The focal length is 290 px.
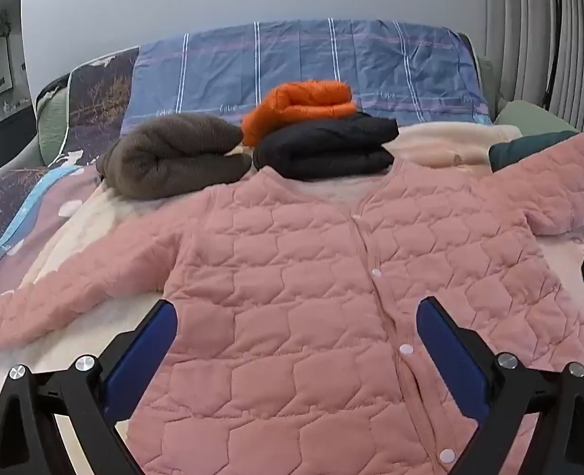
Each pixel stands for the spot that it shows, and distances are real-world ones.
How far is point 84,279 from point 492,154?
2.544ft

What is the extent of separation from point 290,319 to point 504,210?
1.075 ft

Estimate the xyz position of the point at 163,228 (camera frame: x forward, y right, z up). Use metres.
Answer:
(0.337, -0.160, 0.010)

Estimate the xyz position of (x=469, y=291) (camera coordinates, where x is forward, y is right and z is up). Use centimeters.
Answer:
(25.2, 17.9, -5.8)

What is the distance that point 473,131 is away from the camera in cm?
66.7

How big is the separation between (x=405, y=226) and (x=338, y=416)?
0.806ft

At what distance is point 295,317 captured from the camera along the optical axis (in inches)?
9.98

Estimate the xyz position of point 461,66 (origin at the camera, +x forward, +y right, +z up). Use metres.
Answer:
(0.957, 0.748, 0.742)

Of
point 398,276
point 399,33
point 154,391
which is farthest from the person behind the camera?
point 399,33

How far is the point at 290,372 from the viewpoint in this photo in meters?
0.211

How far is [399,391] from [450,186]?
0.336 meters

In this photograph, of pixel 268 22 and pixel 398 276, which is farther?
pixel 268 22

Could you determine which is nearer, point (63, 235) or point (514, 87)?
point (63, 235)

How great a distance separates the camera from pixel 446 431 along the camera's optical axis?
15.2 cm

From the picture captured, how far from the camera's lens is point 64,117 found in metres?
0.987

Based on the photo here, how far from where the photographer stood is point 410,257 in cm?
30.4

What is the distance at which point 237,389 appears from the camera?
20.1cm

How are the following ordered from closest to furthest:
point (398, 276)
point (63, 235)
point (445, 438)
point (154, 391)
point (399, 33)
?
point (445, 438) → point (154, 391) → point (398, 276) → point (63, 235) → point (399, 33)

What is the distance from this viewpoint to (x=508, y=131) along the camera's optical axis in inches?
26.08

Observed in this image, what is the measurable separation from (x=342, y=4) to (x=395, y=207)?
46.35 inches

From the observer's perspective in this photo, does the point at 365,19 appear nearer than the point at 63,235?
No

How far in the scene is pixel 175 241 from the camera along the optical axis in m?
0.314

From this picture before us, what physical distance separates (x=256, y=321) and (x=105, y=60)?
1410 millimetres
